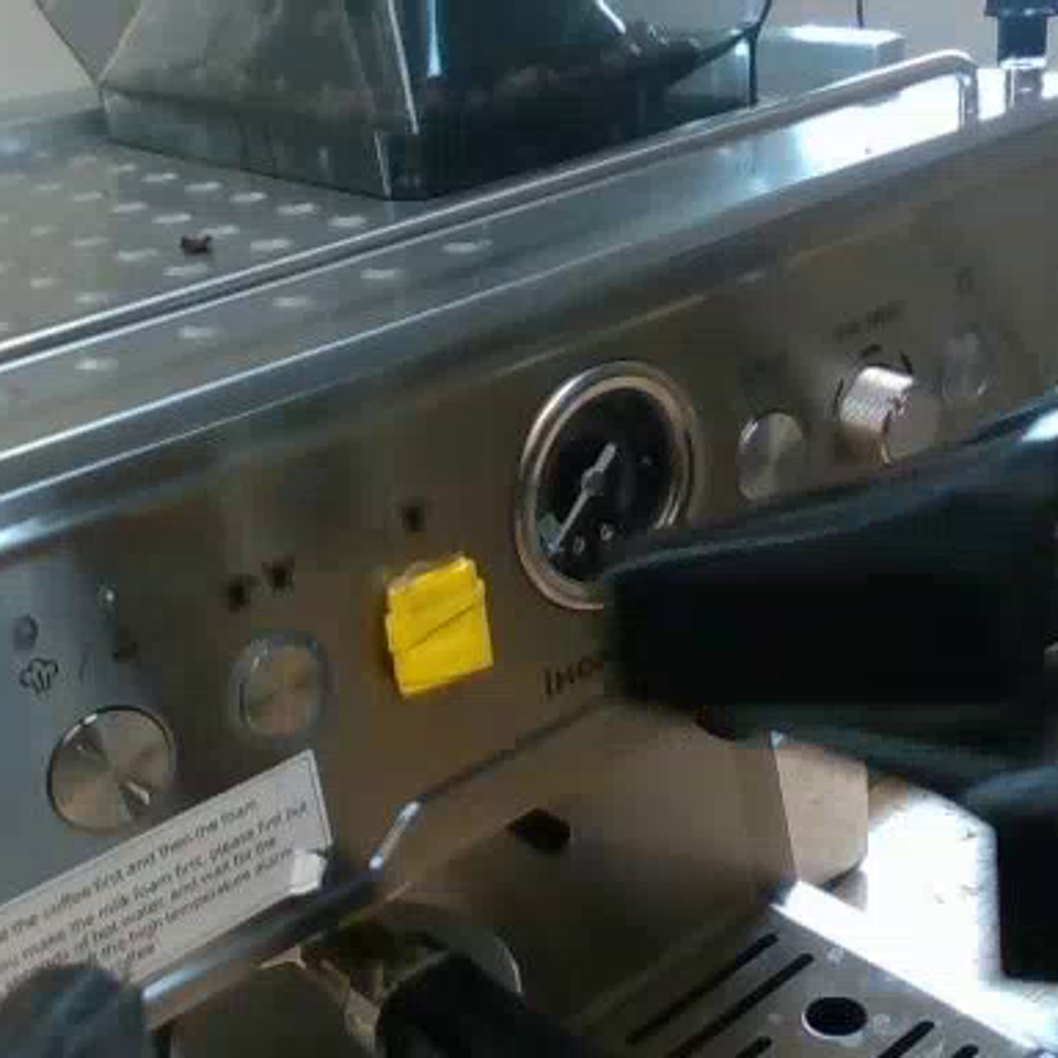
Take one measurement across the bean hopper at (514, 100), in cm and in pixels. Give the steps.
True size ≈ 15.8 cm
Edges: (103, 100), (756, 100)
Size in pixels = 756 - 103 = 653 px
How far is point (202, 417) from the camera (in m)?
0.241
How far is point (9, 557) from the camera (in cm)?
22.5
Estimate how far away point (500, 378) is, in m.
0.276
